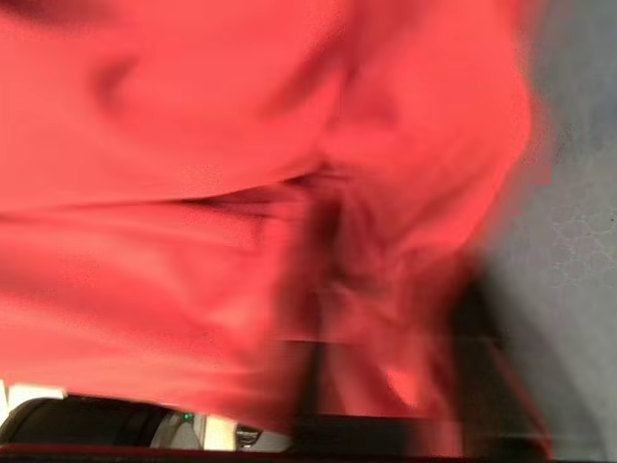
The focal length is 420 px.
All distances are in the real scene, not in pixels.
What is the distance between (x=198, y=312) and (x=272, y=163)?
5.9 cm

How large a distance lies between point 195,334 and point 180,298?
0.044 feet

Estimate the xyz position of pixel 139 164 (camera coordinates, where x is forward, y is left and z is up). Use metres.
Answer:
(0.134, 0.052, 0.021)

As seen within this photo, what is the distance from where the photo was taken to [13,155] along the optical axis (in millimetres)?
139

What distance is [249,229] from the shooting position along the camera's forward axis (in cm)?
13.8

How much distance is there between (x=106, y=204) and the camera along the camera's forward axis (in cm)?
14.5

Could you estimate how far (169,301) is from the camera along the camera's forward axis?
0.151 meters

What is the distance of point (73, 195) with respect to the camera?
0.471ft

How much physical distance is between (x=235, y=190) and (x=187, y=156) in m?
0.018

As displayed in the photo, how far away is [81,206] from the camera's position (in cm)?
14.7

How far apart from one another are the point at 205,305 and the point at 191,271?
13 millimetres

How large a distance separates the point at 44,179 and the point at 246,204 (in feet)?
0.214

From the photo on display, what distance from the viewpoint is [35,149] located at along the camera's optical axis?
13.8 centimetres

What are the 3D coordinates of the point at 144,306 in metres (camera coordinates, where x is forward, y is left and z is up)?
(0.152, 0.057, -0.026)

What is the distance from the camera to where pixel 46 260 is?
0.154 meters

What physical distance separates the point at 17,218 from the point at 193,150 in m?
0.071

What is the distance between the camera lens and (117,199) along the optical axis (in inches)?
5.62

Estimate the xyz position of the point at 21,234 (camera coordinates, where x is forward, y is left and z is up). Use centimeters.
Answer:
(15.4, 10.0, -0.1)
